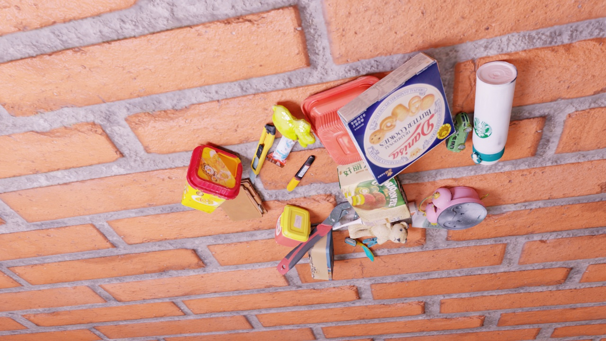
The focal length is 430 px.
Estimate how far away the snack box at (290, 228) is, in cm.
111.0
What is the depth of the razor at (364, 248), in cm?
124.3
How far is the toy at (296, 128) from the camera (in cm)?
85.5
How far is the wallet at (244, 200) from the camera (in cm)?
107.4
